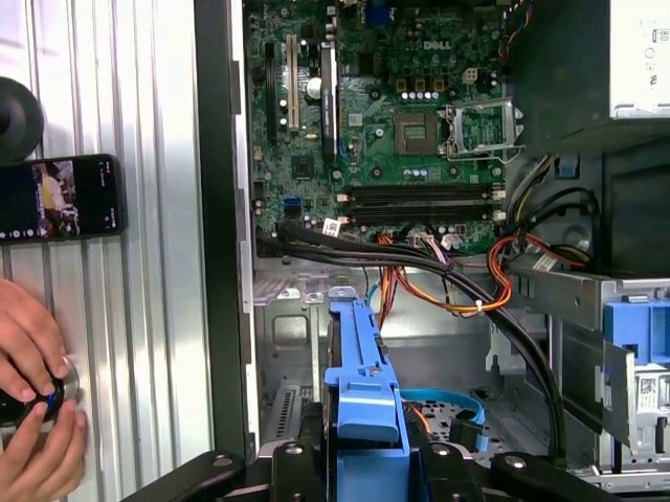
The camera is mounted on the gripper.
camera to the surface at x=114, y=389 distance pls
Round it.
43 cm

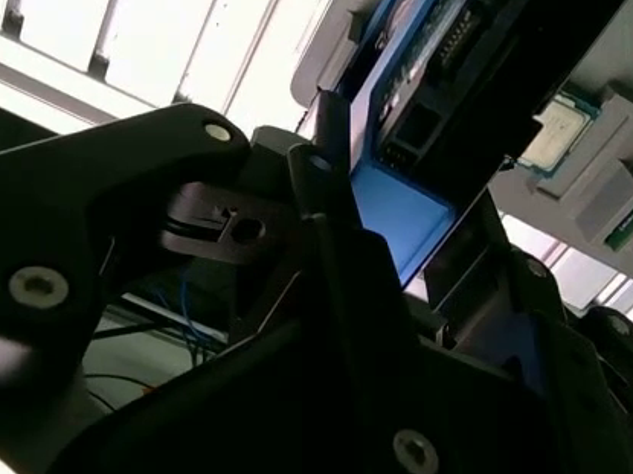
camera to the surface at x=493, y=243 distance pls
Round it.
12 cm

